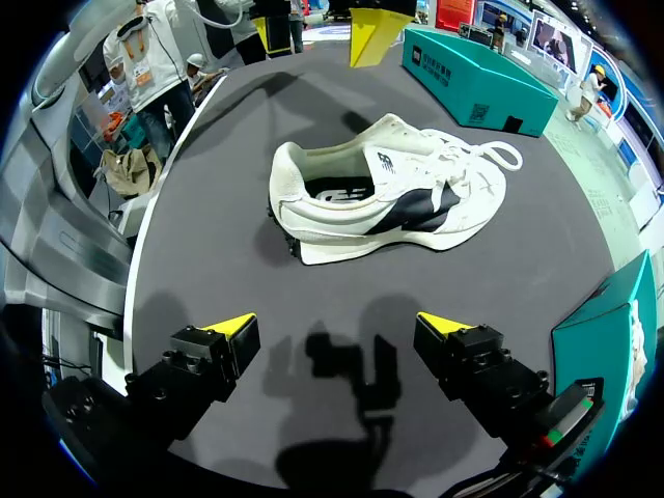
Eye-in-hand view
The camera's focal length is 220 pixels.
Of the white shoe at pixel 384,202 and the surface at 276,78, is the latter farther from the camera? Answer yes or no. Yes
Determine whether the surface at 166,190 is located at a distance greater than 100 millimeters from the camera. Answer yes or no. Yes
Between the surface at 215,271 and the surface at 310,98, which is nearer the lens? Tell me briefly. Closer: the surface at 215,271
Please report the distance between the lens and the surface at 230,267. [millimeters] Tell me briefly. Approximately 249 millimeters.
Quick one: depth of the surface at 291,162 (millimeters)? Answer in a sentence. It's 159 millimeters away.
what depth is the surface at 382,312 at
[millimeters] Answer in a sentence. The depth is 214 millimeters.
